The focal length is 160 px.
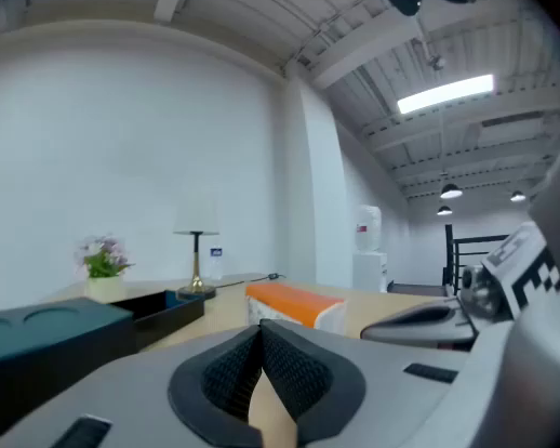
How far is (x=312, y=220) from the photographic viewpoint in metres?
1.14

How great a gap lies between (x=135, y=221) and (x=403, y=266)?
5616 millimetres

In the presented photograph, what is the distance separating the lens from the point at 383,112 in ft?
7.49

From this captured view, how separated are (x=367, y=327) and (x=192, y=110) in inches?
50.12

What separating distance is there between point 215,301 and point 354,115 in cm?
327.1

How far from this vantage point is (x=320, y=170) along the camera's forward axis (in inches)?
49.60

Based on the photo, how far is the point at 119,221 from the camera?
0.55 metres

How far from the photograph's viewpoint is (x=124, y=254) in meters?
0.32

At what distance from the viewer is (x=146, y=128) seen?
662 mm

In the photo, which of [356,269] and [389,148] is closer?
[356,269]

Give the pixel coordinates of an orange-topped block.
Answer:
(292, 300)

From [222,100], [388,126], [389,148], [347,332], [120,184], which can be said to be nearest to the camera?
[347,332]

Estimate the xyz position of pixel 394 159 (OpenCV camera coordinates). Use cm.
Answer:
(281.3, -161.6, 359.5)

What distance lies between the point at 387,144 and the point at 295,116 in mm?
2503

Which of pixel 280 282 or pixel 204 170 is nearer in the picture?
pixel 280 282

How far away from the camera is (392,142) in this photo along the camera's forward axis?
2707 mm

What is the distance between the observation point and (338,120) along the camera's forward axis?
2.60 m

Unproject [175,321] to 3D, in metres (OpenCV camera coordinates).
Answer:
(-0.185, 0.175, 0.225)
